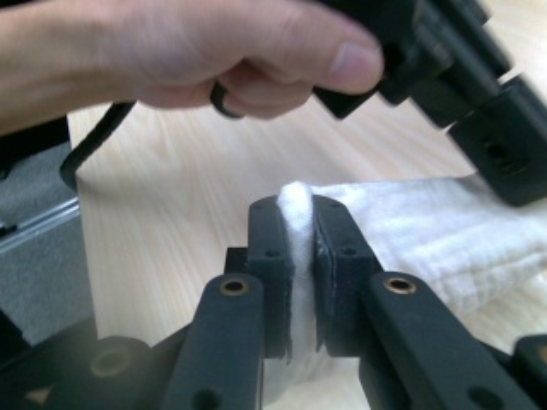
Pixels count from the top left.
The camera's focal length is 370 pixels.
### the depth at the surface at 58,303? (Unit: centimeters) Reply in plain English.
The surface at 58,303 is at a depth of 102.4cm.

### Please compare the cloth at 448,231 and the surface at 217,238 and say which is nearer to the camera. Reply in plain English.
Between the cloth at 448,231 and the surface at 217,238, the lens is nearest to the cloth at 448,231.

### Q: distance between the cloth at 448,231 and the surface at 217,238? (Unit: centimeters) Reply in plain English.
The cloth at 448,231 and the surface at 217,238 are 13.7cm apart.

